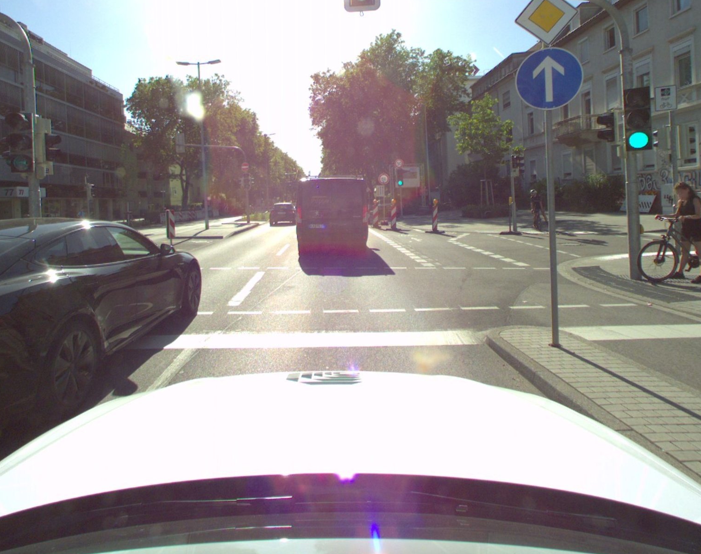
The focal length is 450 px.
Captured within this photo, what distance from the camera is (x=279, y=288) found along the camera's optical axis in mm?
8149

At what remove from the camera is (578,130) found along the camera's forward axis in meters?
29.9

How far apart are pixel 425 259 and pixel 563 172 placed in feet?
83.1

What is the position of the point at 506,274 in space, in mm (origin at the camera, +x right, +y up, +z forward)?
(3141, 93, 9541)

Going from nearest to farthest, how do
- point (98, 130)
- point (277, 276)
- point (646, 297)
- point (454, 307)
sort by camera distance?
point (454, 307) < point (646, 297) < point (277, 276) < point (98, 130)

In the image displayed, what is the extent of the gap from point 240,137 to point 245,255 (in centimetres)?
6355

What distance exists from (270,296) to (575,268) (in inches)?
271

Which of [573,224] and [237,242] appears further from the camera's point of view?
[573,224]

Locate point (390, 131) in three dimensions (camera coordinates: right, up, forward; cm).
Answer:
(396, 1462, 4474)

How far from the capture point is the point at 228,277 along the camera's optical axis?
30.6 ft

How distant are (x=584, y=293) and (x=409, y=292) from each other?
2779 millimetres

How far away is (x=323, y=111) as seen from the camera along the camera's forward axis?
156ft

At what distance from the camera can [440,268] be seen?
33.8ft

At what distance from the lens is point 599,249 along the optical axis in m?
13.4

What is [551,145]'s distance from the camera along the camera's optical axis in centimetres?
3357

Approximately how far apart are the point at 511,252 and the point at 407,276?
5.25m

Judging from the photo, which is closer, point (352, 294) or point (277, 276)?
point (352, 294)

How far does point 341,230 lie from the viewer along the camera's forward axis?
1220 centimetres

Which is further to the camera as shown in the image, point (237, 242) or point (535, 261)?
point (237, 242)

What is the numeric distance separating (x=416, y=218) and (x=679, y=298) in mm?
23223

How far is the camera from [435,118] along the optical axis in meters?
47.4

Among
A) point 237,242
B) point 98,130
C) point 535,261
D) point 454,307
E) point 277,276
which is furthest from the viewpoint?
point 98,130

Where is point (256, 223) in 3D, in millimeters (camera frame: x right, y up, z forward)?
(-6064, 3323, 28099)
